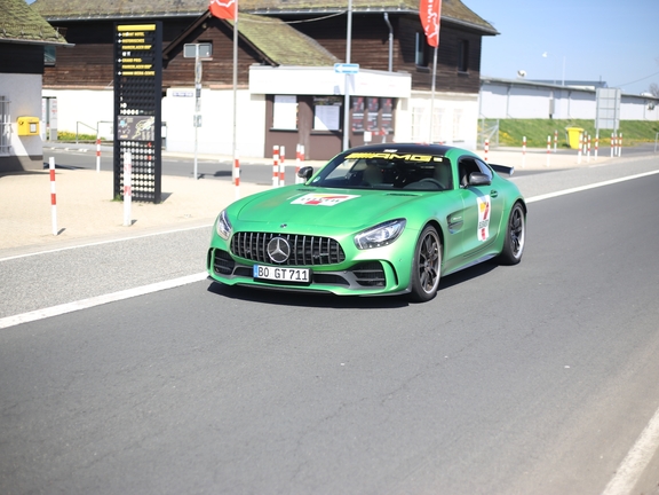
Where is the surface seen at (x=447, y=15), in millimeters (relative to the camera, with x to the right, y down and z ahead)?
(5683, -11117, 45554)

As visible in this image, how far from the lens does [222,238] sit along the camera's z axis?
8.47 m

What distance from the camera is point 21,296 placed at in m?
8.60

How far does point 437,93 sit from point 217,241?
38.7 meters

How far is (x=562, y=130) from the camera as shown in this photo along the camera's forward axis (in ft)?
235

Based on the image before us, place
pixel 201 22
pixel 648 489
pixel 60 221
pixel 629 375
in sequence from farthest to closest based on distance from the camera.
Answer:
pixel 201 22 > pixel 60 221 > pixel 629 375 > pixel 648 489

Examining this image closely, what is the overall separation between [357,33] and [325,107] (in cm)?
758

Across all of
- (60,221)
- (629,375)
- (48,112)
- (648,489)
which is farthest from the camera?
(48,112)

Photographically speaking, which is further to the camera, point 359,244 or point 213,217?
point 213,217

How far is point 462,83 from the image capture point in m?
49.1

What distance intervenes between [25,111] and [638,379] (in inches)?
926

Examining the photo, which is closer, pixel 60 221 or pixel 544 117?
pixel 60 221

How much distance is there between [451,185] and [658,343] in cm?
281

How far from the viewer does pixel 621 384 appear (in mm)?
6112

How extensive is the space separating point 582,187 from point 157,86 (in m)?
12.3

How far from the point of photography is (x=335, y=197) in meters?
8.83

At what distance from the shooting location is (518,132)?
208ft

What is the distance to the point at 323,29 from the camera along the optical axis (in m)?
44.3

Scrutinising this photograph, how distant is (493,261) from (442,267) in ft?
7.92

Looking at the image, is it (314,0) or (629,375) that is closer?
(629,375)

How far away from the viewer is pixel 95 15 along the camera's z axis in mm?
48087

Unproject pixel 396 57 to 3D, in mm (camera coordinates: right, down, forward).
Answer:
(2983, -8438, 42323)

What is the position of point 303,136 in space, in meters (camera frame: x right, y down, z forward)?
(-1.02, -4.36, 37.51)
